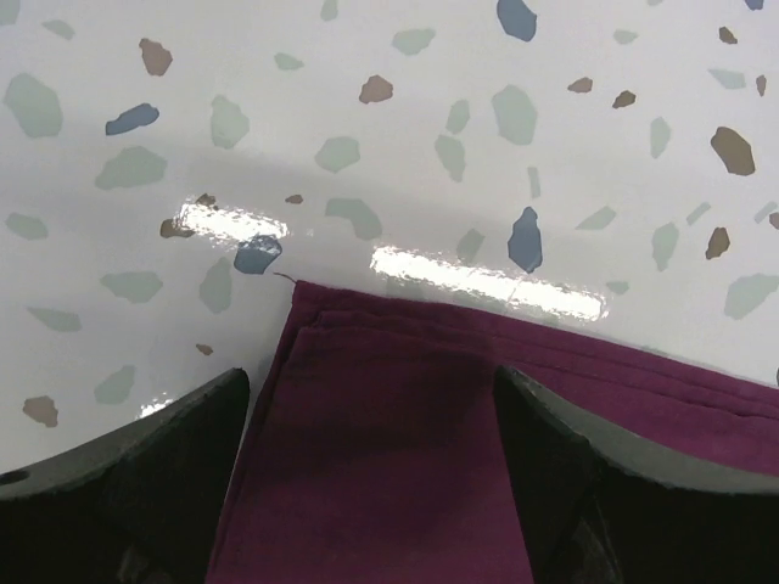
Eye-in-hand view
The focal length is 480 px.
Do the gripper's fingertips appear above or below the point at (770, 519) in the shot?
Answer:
Above.
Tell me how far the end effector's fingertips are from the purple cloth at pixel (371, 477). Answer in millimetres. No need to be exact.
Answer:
Roughly 37 mm.
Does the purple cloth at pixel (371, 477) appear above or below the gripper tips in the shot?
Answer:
Below.
